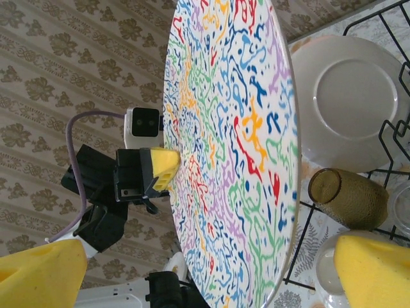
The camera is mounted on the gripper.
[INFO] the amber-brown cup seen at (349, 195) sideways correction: 16.9cm right
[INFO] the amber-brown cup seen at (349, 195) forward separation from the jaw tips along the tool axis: 17.4cm
